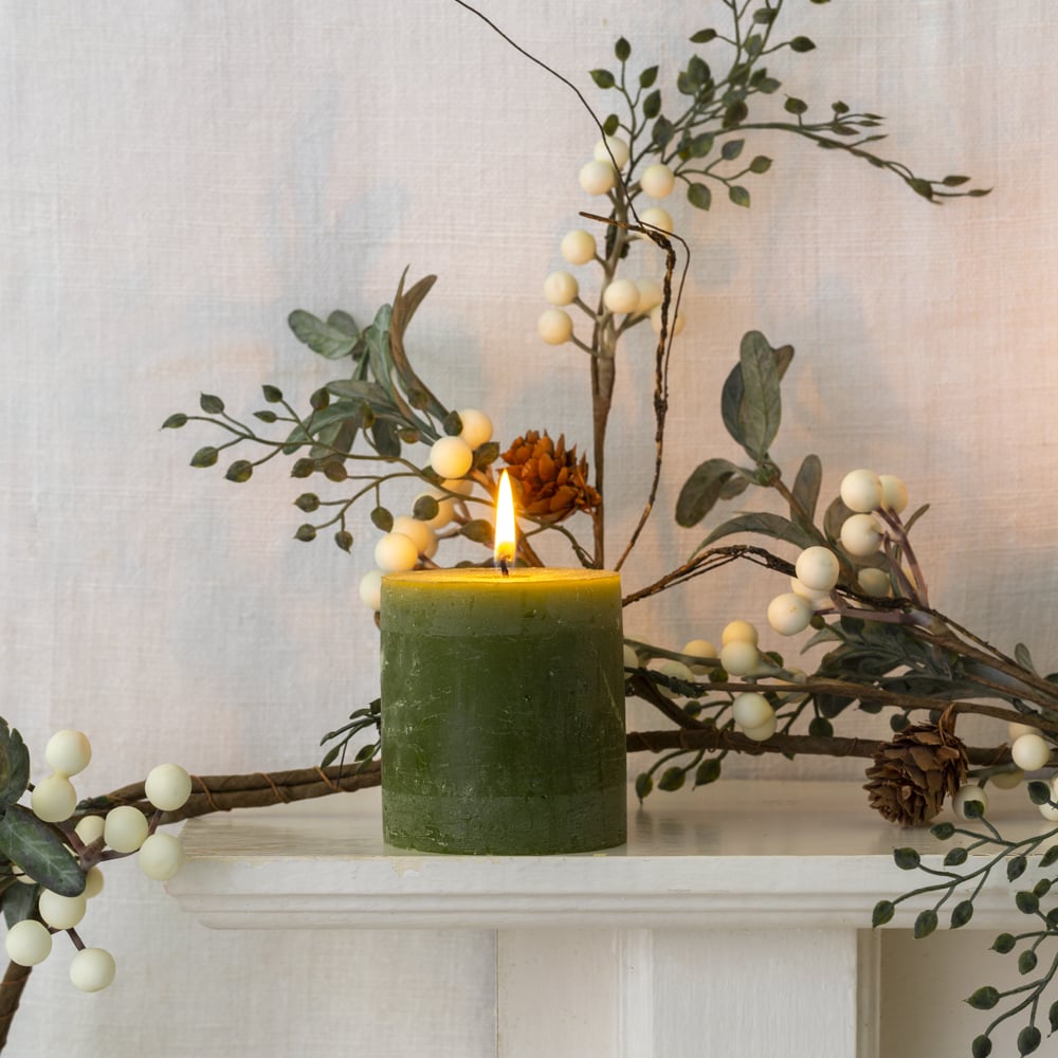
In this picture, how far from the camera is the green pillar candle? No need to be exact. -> Roughly 657 millimetres
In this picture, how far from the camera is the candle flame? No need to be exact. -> Roughly 680 millimetres
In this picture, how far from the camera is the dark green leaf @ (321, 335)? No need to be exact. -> Roughly 823 millimetres
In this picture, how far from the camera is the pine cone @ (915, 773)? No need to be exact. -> Roughly 706 millimetres
